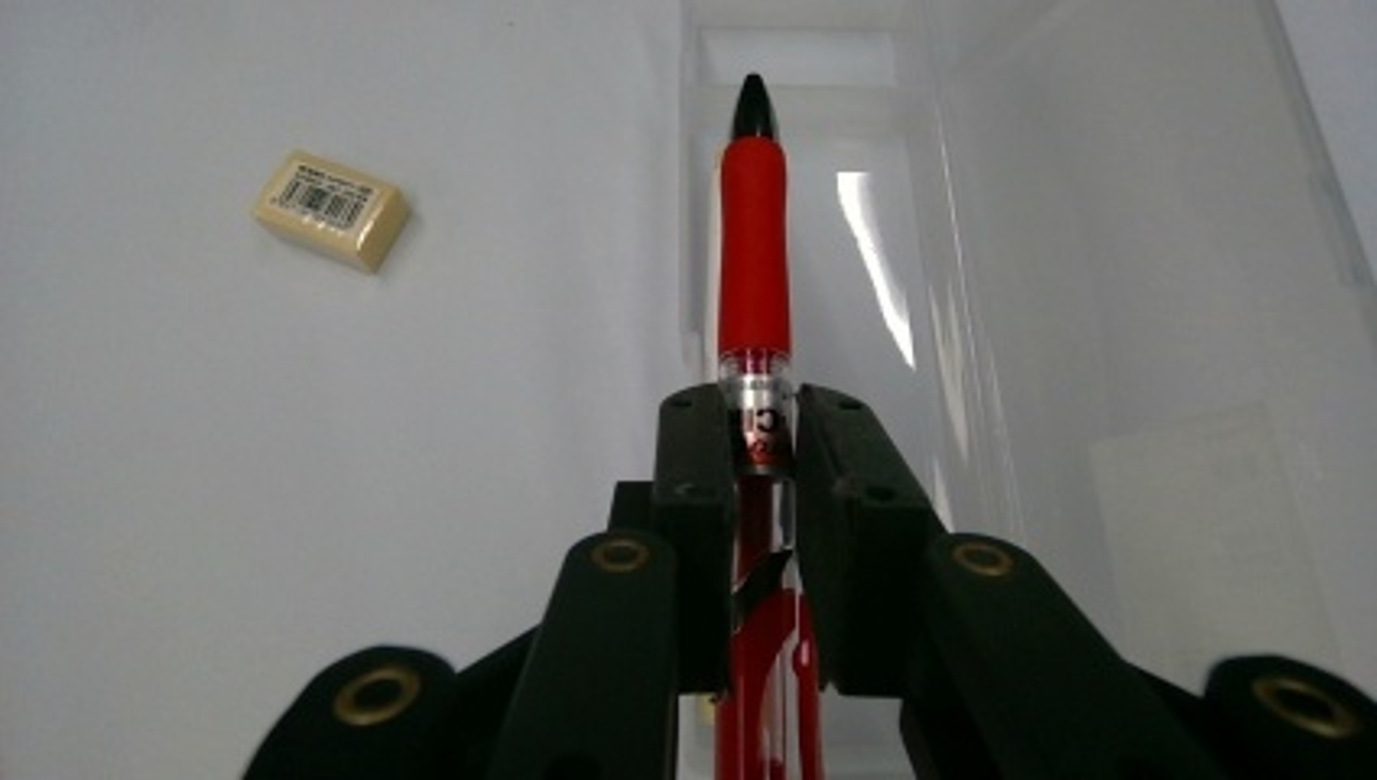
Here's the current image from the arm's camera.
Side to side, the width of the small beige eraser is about one inch.
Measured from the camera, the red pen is three inches away.
